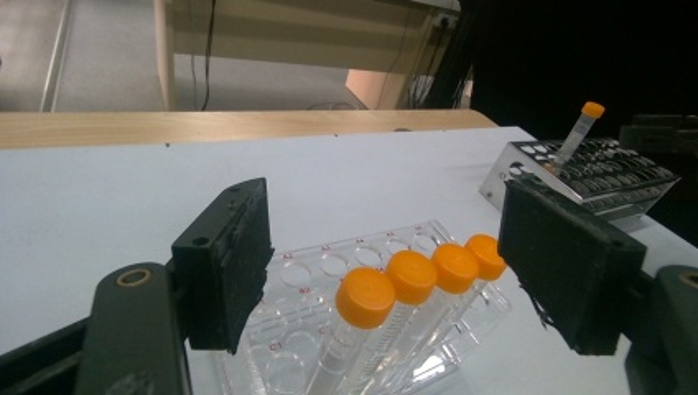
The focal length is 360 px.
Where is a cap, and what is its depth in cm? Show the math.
Location: (412, 275)
Opposite edges: (402, 250), (424, 301)
Size in the image = √((424 - 402)² + (301 - 250)²) = 56 px
Physical size ≈ 2.2 cm
Depth = focal length · physical size / size in the image = 360 · 2.2 / 56 = 14.1 cm
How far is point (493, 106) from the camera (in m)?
1.447
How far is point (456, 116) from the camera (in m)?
0.695
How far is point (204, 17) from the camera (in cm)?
129.3
